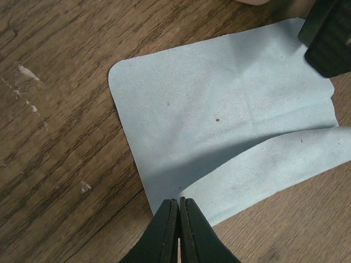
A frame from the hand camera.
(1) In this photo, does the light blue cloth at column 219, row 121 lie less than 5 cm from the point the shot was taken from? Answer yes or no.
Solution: no
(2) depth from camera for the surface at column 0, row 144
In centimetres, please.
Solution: 10 cm
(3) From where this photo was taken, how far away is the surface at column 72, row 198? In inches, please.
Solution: 4 in
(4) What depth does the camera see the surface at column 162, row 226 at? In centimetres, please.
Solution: 7 cm
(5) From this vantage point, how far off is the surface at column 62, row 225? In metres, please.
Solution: 0.11 m
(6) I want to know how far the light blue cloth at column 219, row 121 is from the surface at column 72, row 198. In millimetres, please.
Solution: 91 mm
